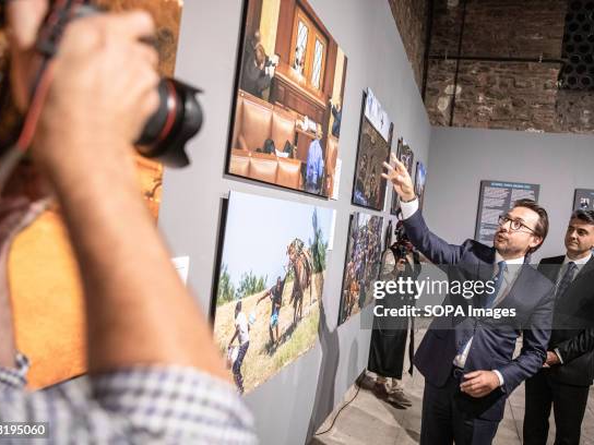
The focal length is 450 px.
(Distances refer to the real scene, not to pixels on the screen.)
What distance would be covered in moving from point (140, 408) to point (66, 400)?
76 mm

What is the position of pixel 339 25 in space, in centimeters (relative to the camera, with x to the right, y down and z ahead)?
(21, -100, 230)

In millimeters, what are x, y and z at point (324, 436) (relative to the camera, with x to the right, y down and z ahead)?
(204, 1567, 3321)

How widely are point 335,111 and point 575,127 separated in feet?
24.4

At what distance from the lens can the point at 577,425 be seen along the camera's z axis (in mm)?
2850

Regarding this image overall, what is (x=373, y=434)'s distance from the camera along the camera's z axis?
3.56 meters

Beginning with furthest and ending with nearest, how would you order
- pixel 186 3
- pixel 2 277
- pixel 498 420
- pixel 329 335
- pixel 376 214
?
pixel 376 214, pixel 329 335, pixel 498 420, pixel 186 3, pixel 2 277

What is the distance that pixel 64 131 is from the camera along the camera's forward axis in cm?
37

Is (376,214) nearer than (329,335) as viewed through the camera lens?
No

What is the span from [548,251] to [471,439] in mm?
5933

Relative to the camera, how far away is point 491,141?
7.46m

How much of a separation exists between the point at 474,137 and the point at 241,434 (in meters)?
7.88

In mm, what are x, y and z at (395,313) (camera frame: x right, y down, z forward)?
(939, 866, 4313)

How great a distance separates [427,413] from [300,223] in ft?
4.48

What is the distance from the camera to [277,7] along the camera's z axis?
1605 mm

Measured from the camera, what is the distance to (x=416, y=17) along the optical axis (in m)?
6.83

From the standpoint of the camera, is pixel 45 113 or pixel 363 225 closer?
pixel 45 113

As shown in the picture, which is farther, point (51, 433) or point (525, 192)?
point (525, 192)

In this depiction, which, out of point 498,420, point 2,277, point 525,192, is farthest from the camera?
point 525,192

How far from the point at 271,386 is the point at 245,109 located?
1294 millimetres

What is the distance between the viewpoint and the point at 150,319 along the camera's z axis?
0.38m

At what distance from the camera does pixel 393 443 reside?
3457mm

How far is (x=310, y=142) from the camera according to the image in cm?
203
